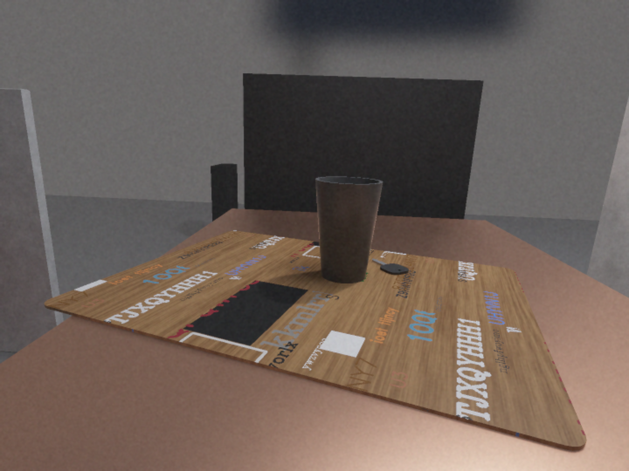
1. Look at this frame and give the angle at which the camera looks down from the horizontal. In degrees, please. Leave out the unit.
15
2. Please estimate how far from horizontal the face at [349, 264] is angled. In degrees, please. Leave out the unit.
84
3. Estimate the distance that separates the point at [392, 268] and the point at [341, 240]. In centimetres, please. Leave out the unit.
9.1
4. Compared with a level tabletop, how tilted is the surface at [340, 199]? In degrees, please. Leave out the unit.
84
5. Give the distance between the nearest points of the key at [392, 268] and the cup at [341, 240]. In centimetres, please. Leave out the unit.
2.5
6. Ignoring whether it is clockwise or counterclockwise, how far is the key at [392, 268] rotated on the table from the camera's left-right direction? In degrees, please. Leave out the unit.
59
